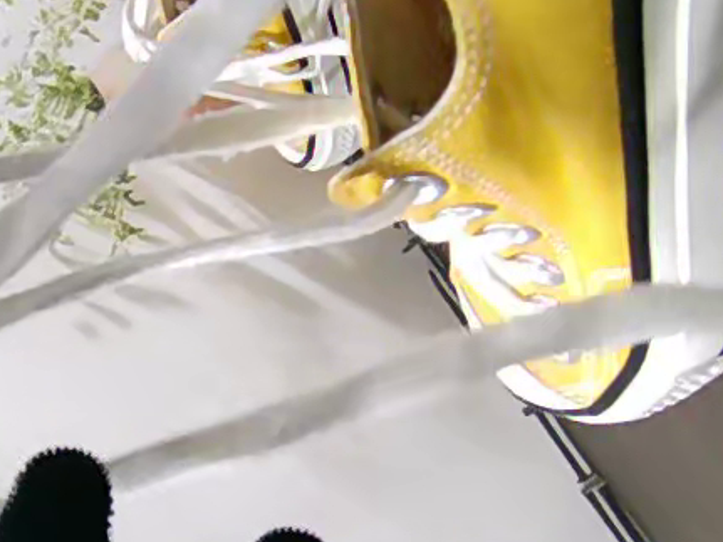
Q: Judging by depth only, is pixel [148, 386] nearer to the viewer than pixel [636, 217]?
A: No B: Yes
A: A
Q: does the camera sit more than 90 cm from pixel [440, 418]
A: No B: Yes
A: A
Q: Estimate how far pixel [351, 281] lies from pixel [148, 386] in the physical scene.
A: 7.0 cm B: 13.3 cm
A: B
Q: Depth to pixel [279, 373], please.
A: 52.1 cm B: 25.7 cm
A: A
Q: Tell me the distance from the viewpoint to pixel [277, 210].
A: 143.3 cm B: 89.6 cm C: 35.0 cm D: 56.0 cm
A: D
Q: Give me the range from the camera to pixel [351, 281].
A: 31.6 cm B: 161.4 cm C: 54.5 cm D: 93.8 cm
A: C
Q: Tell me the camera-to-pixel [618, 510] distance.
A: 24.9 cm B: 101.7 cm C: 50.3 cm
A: C
